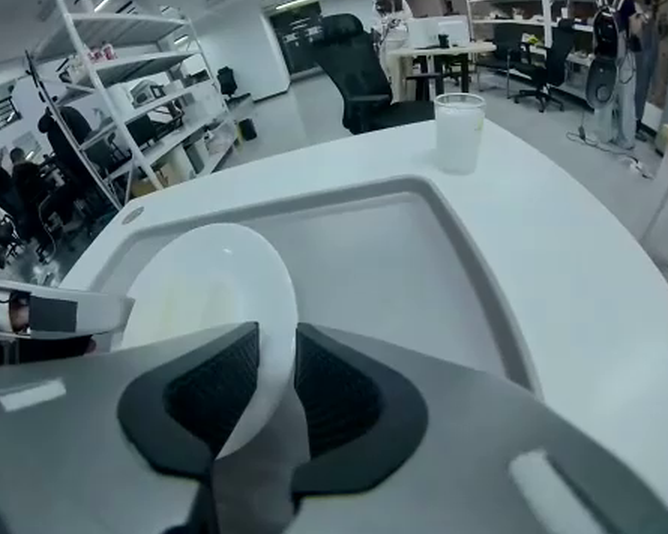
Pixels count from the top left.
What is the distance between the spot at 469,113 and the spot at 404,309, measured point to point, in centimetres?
Around 19.7 cm, point to point.

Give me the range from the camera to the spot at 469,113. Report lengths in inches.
The spot at 469,113 sits about 7.1 in away.

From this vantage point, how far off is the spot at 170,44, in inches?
About 56.8 in from the camera.

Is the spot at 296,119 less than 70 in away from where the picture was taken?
no

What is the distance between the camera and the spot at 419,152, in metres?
Depth: 0.270 m.

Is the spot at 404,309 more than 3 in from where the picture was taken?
yes

